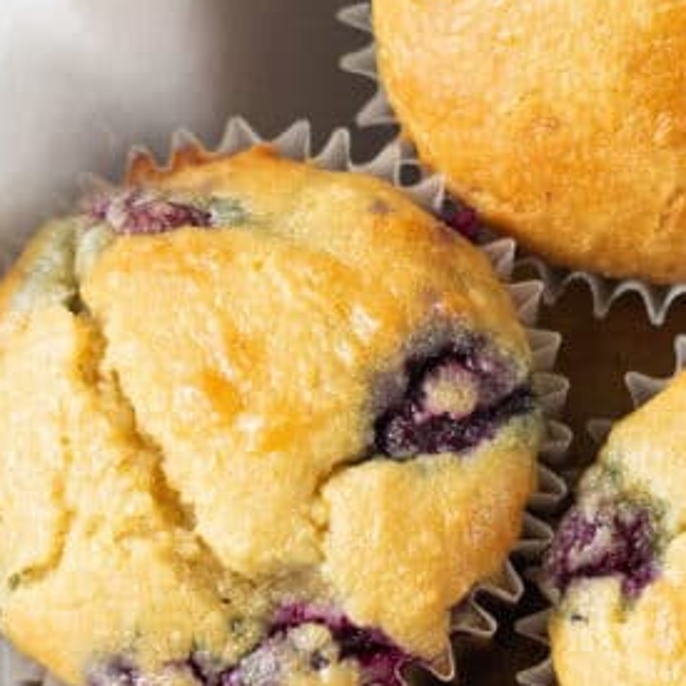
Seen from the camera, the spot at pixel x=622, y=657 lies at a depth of 40.5 centimeters.
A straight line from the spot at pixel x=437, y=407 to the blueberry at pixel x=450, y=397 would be 0.2 centimeters long.
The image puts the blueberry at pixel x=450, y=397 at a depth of 40.6 centimeters.
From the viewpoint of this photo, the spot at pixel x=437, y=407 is 40.6 centimeters away.
